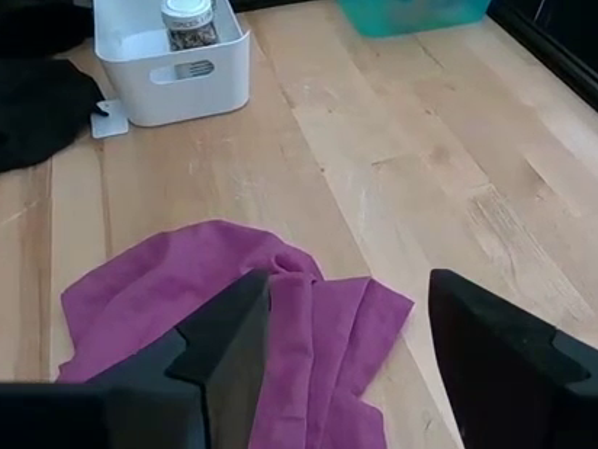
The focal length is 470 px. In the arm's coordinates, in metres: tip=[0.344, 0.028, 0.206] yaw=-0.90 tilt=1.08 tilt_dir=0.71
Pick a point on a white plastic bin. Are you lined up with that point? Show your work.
White plastic bin: at (201, 87)
Spot straight below the gripper: below the image
Gap right in the image ≈ -0.125 m
Gap up in the image ≈ 0.322 m
Image right, in the arm's axes = (cos(yaw), sin(yaw)) = (cos(-0.90), sin(-0.90)) = (0.622, -0.783)
Image up, in the arm's axes = (-sin(yaw), cos(yaw)) = (0.783, 0.622)
Move = gap right · image right + gap up · image up = -0.125 · (0.622, -0.783) + 0.322 · (0.783, 0.622) = (0.174, 0.298) m
Target = tip + move = (0.344, 0.028) + (0.174, 0.298) = (0.518, 0.326) m
Distance to move = √(0.174² + 0.298²) = 0.345 m
Lined up (within 0.02 m)? 0.345 ≥ 0.02, so no
